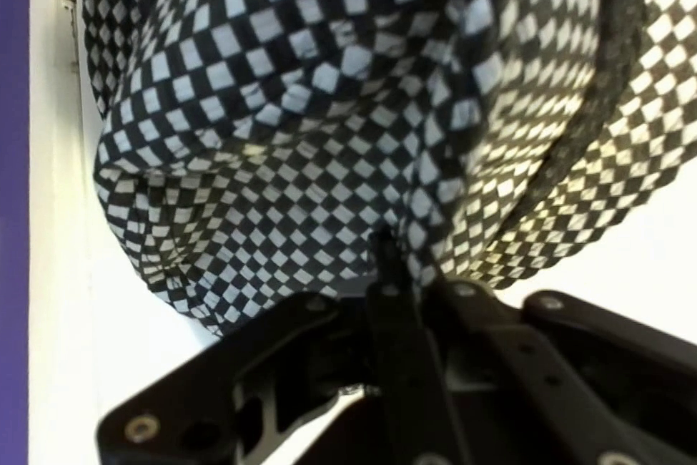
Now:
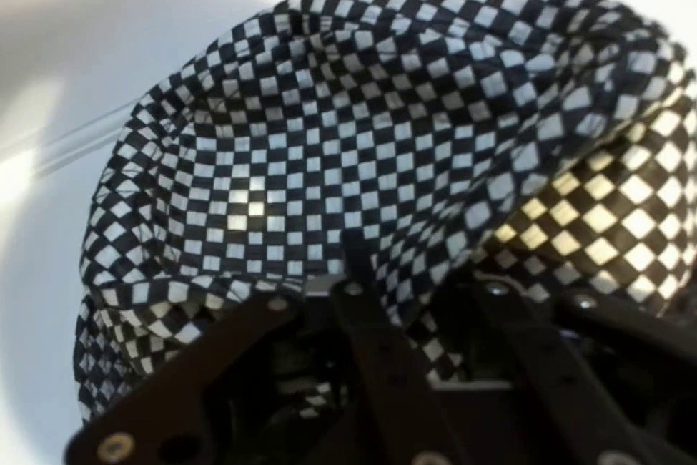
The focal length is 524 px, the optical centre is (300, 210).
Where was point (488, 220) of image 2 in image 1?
moved
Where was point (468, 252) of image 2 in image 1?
moved
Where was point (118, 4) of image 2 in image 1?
out of view
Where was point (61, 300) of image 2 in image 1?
out of view
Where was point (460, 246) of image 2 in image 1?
moved
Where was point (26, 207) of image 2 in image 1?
out of view
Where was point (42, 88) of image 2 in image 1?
out of view
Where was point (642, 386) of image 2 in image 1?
on the gripper
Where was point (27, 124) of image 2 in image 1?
out of view
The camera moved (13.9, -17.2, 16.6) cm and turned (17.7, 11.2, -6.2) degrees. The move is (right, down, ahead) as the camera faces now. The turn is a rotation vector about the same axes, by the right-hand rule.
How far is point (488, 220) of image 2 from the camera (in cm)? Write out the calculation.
In image 1: it moved, so can't triangulate
Depth: about 12.5 cm
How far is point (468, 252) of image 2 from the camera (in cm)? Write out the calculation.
In image 1: it moved, so can't triangulate
Depth: about 12.7 cm
